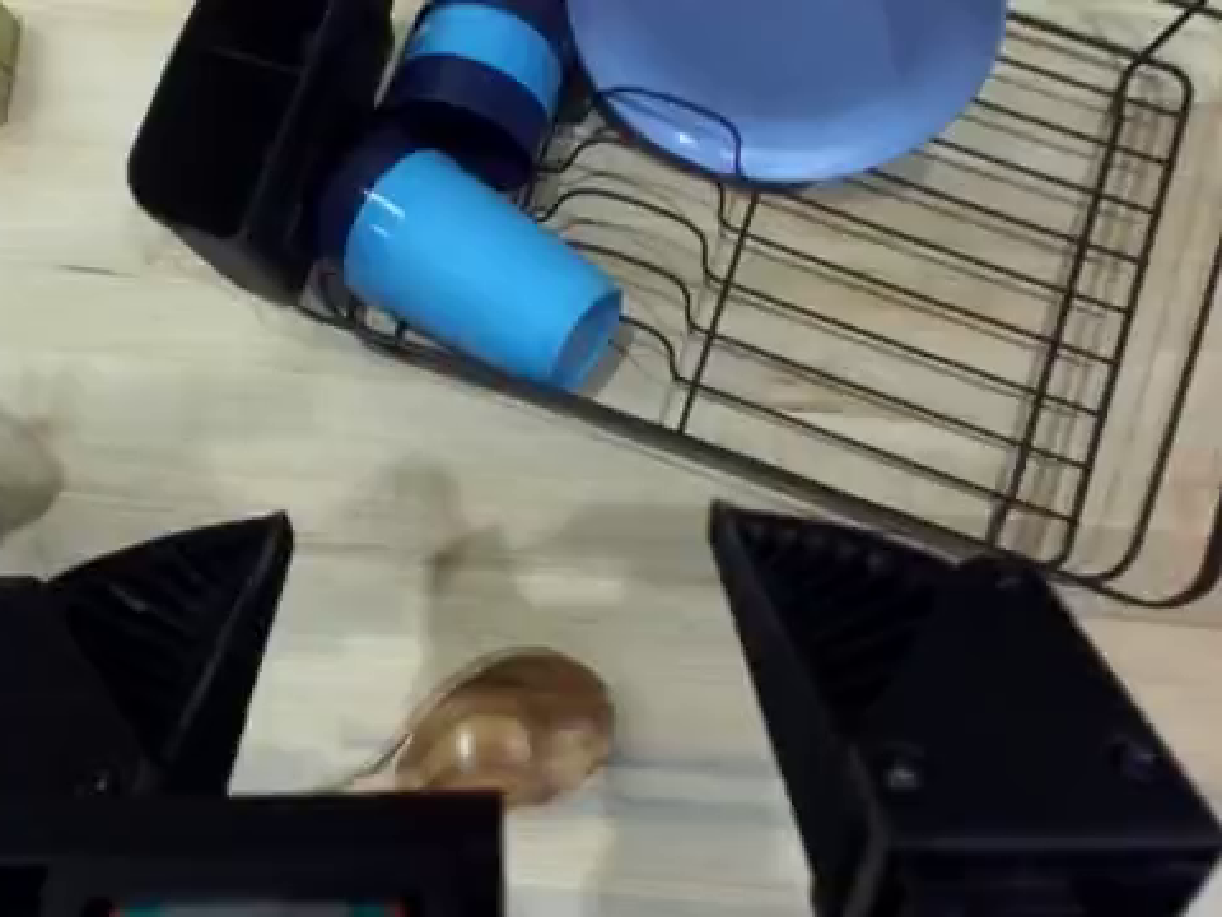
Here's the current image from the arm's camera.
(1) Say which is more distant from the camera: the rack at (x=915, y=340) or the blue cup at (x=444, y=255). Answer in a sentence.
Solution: Of the rack at (x=915, y=340) and the blue cup at (x=444, y=255), the more distant from the viewpoint is the rack.
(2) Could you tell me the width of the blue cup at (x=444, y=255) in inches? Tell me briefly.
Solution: Edge to edge, the blue cup at (x=444, y=255) spans 2.5 inches.
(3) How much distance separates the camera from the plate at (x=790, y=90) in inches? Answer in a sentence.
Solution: From the viewpoint of this photo, the plate at (x=790, y=90) is 16.9 inches away.
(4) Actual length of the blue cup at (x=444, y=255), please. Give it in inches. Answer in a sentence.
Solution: In real life, the blue cup at (x=444, y=255) is about 5.3 inches long.
